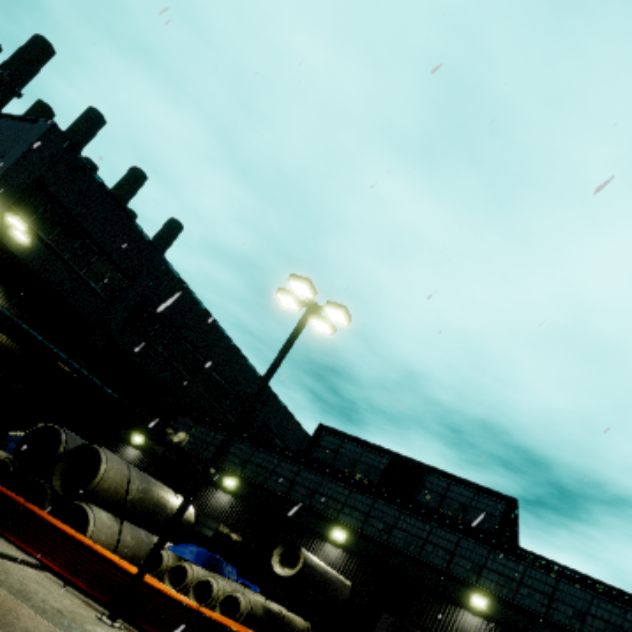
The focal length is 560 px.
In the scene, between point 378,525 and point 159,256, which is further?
point 159,256

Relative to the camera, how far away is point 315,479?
948 inches

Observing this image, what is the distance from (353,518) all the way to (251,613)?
23.9 ft

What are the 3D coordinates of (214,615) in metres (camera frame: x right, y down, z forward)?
(-2.53, 7.53, 13.42)

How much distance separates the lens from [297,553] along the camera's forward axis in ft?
57.1

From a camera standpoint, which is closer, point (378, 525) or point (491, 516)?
point (378, 525)

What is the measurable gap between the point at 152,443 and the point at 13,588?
626 inches

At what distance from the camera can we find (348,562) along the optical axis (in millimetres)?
21093

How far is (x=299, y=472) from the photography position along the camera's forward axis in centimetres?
2457

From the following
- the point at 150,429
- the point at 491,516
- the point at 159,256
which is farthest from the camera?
the point at 159,256

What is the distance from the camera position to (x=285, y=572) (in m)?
16.5

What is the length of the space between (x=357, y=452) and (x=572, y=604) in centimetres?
1257

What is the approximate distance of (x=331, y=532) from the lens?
22.1 meters

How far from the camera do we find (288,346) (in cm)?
1648

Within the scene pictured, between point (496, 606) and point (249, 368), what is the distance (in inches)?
1115

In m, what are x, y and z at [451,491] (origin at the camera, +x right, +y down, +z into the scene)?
(6.26, 8.21, 24.56)

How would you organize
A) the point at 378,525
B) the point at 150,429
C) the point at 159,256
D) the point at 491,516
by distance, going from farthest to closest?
the point at 159,256, the point at 150,429, the point at 491,516, the point at 378,525

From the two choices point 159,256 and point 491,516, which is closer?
point 491,516

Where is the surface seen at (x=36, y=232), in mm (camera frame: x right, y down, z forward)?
(-12681, -3417, 29136)

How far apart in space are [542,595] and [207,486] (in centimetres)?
1519

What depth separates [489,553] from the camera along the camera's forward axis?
1952cm

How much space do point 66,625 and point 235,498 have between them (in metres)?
13.5

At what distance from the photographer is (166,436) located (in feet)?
93.1
